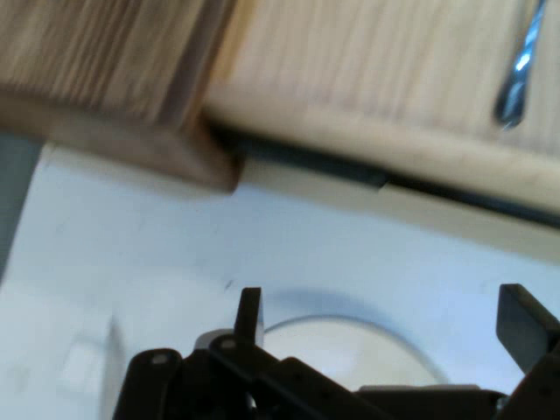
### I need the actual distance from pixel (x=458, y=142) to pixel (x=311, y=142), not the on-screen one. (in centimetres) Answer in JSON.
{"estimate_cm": 8.2}

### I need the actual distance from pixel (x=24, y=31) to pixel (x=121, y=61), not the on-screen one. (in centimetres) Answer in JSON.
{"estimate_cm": 7.1}

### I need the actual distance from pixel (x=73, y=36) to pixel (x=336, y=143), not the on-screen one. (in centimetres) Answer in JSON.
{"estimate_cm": 17.1}

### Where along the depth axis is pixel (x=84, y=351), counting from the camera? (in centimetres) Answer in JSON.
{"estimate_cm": 40.9}

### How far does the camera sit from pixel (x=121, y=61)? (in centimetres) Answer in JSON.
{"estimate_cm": 30.9}

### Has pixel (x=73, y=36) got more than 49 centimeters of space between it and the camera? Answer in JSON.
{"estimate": false}

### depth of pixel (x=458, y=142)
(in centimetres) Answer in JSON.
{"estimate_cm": 29.9}

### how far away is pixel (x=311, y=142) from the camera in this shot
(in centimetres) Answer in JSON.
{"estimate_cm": 30.4}

